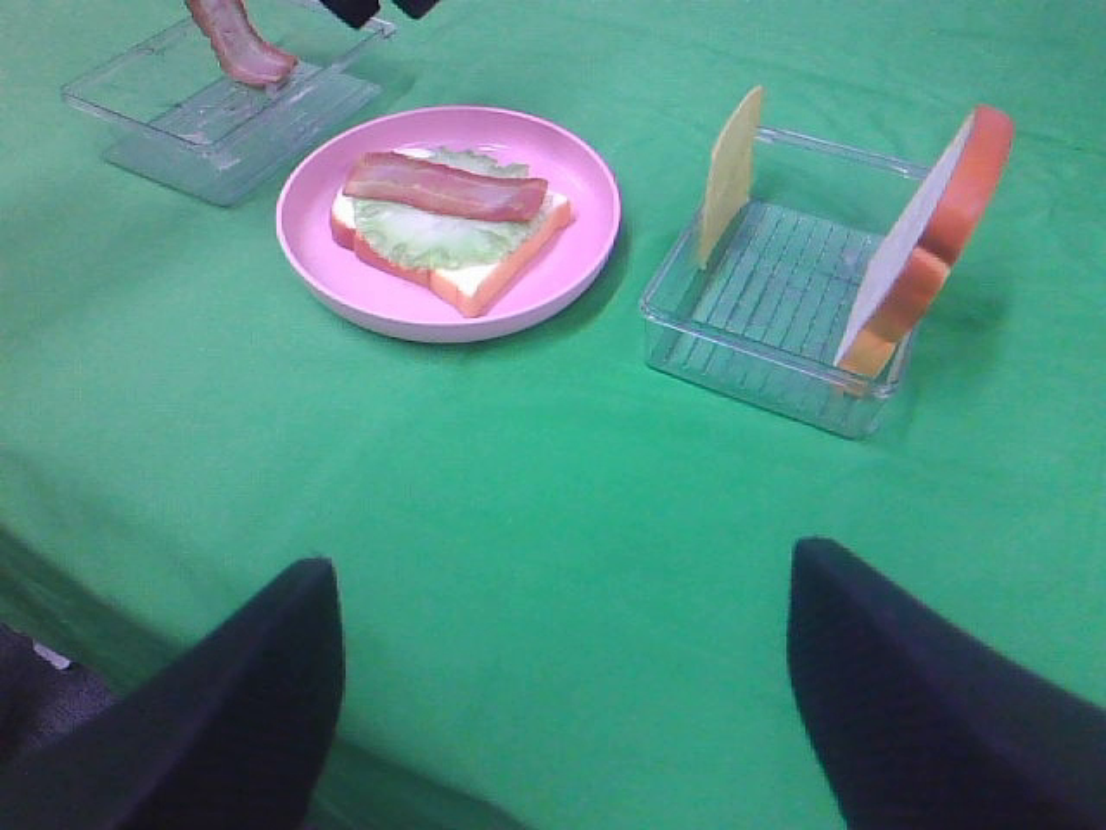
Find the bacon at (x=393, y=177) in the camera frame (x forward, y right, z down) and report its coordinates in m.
(0.528, -0.098, -0.126)
